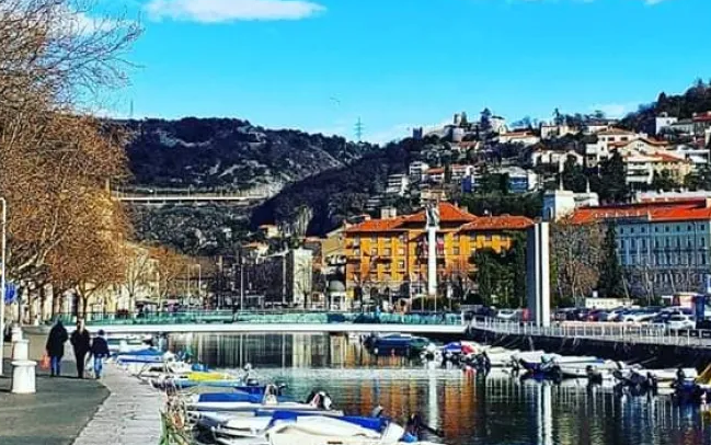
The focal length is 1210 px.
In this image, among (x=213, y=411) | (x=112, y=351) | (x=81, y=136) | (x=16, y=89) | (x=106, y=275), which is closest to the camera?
(x=16, y=89)

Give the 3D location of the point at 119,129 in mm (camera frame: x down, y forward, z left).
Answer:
(-4639, 60235, 11804)

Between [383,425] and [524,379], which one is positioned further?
[524,379]

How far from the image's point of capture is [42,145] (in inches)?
1620

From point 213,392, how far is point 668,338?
42145 mm

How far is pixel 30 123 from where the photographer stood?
36.6 m

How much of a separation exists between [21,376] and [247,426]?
544cm

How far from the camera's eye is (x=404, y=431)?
91.5 feet

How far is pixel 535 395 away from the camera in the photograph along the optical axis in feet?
181

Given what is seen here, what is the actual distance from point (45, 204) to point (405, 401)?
17.1m

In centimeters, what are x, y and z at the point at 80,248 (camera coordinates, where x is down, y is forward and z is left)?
(135, 6296, 1441)

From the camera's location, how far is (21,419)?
72.3 feet

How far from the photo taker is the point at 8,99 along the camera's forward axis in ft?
81.8

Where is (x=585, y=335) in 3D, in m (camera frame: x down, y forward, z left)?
(7.48, 79.90, -15.17)

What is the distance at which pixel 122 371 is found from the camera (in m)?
43.6

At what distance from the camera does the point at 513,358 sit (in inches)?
2845

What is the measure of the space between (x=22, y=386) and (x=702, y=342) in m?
48.2

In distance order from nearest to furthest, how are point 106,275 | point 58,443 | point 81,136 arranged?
point 58,443 < point 81,136 < point 106,275

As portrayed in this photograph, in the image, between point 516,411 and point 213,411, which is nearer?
point 213,411

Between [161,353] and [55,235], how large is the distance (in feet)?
34.7

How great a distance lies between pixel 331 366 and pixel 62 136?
32053 millimetres

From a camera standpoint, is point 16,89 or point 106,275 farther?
point 106,275

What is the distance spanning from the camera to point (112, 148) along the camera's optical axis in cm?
5826
